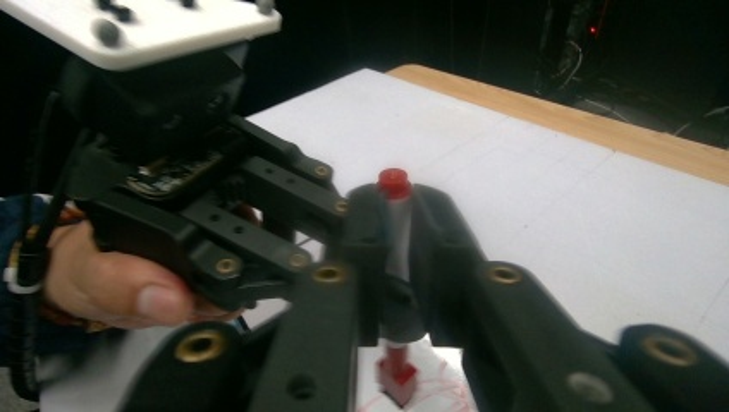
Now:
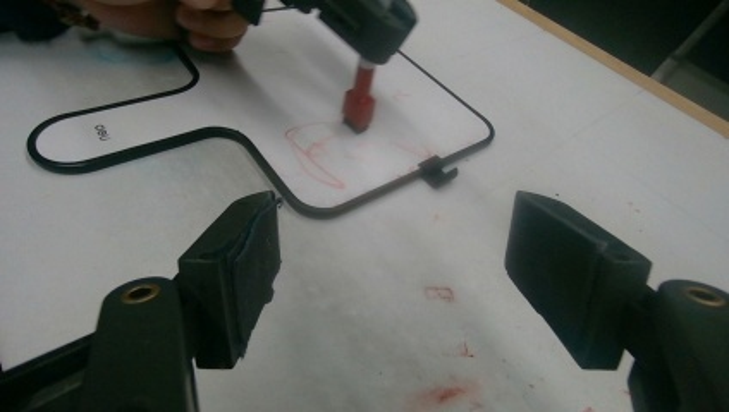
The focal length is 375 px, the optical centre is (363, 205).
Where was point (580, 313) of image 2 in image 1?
on the gripper
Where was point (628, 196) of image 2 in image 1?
out of view
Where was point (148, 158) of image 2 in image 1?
out of view
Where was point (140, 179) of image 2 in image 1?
out of view
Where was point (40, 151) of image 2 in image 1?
out of view
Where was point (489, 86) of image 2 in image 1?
[568, 264]
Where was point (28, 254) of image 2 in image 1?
out of view
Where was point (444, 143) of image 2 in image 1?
hidden
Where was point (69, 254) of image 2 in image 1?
out of view
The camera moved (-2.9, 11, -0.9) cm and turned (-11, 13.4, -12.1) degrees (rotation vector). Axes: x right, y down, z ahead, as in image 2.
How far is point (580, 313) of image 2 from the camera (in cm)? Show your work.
Same point in image 1: it moves with the camera, so can't triangulate
Depth: about 7.5 cm
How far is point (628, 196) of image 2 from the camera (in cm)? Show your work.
Same point in image 1: out of view, so can't triangulate
Depth: about 25.4 cm
